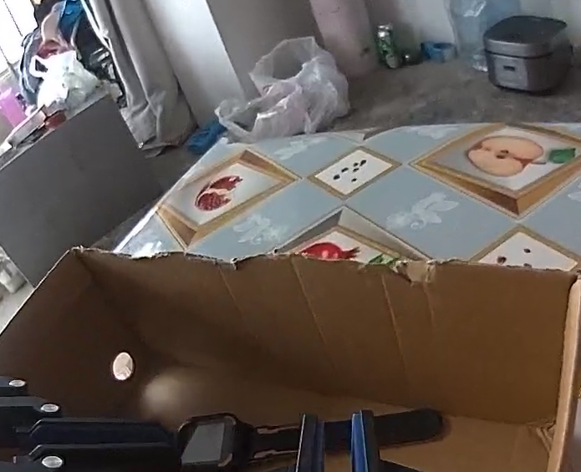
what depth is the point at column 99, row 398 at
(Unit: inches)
13.0 in

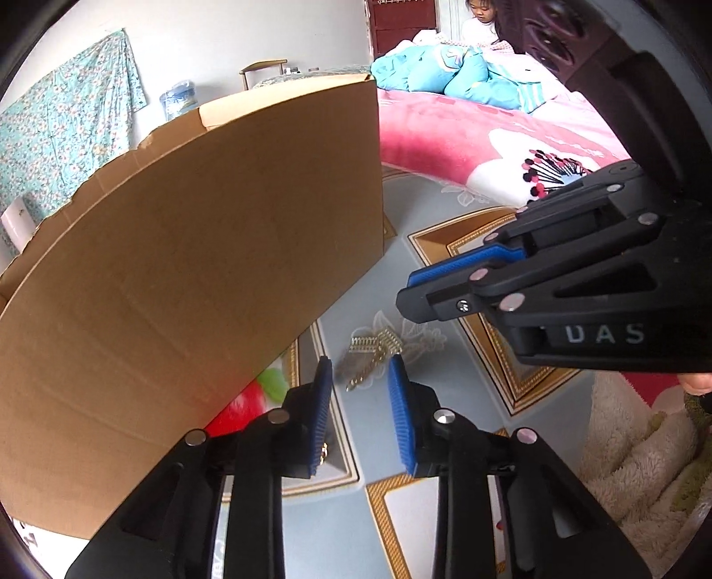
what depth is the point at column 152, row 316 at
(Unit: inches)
2.7 in

